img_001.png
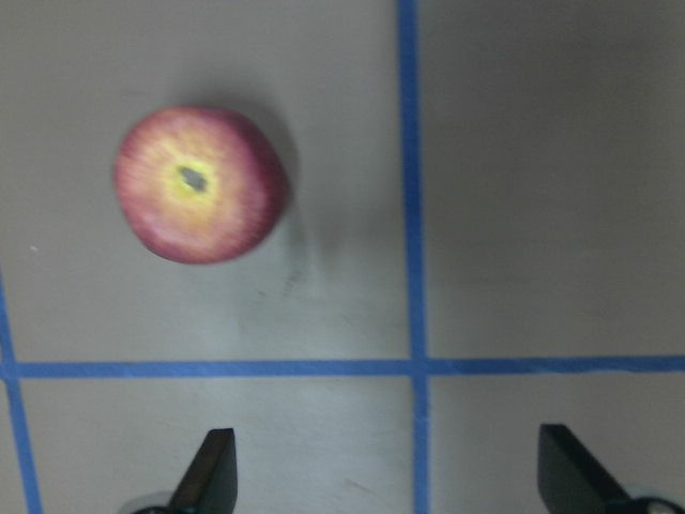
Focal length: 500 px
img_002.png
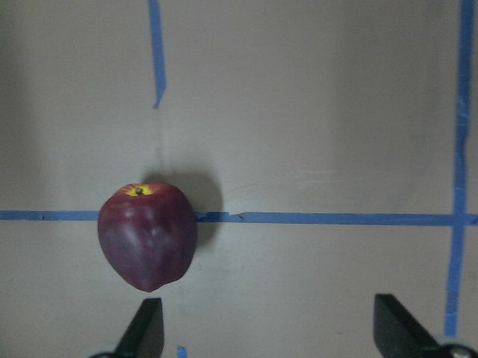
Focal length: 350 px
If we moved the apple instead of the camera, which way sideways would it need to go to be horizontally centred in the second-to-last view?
right
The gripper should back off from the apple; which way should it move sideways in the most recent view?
right
